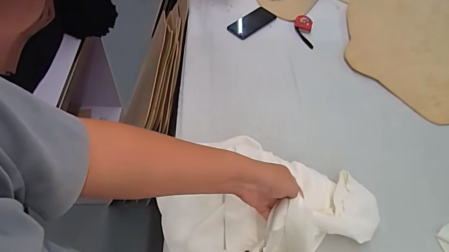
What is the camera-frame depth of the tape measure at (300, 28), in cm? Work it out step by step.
Edges: (308, 16), (309, 47)
True size parallel to the image plane ≈ 9.8 cm
Size in pixels = √((309 - 308)² + (47 - 16)²) = 31 px
Focal length ≈ 310 px
Depth = focal length × true size / size in pixels = 310 × 9.8 / 31 = 98.0 cm
